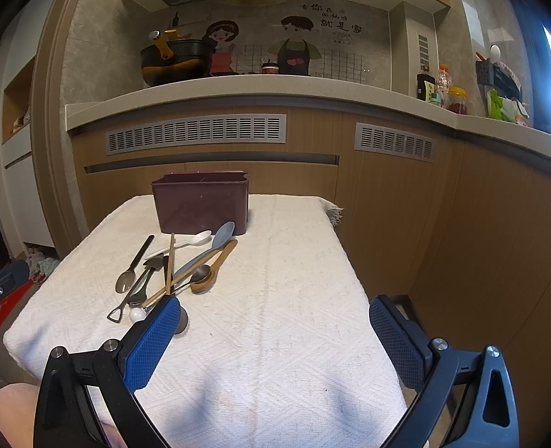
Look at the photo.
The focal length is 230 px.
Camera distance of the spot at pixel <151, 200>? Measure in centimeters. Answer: roughly 58.8 cm
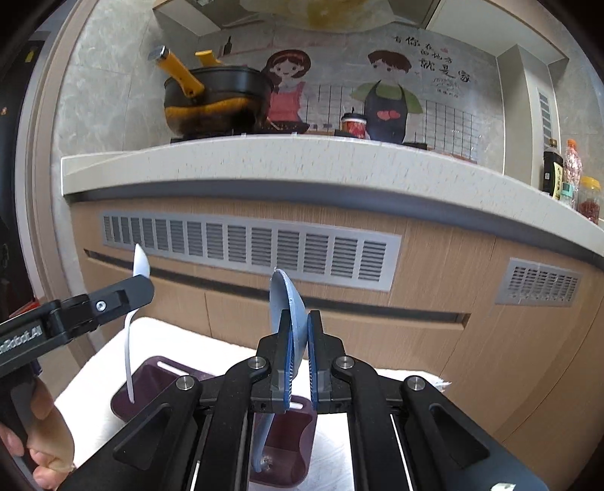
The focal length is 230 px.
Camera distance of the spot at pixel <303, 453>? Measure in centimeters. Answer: roughly 13.4 cm
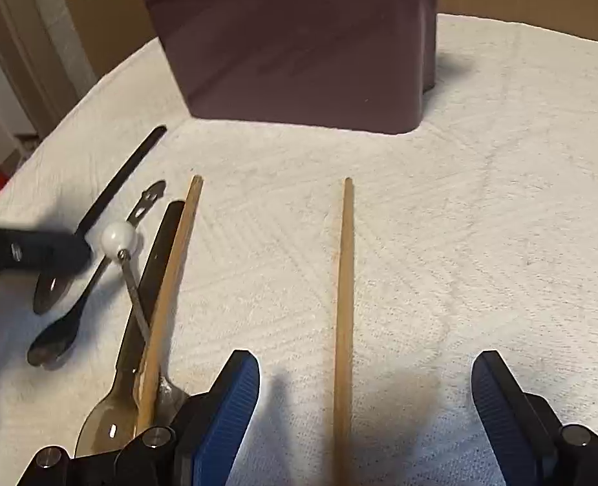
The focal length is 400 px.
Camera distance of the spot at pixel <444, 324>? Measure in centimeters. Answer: roughly 14.5 cm
